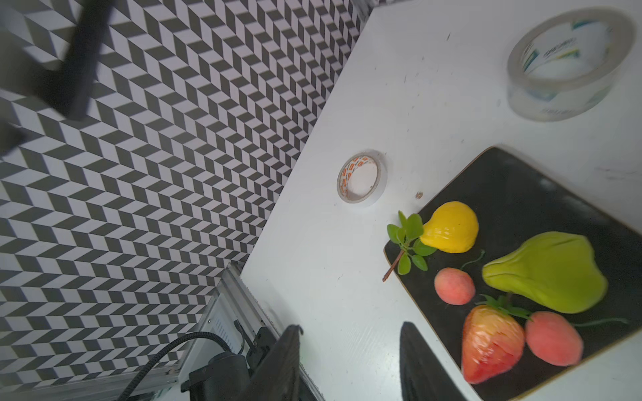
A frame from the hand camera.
The camera sees the spot at pixel [574, 25] at a depth of 0.245 m.
The picture puts the spot at pixel [484, 184] at a depth of 0.278 m.
In camera coordinates, the spot at pixel [282, 386] has a depth of 0.065 m.
The depth of the spot at pixel [553, 316] is 0.198 m.
Relative to the camera, the spot at pixel [601, 252] sits at a depth of 0.201 m.
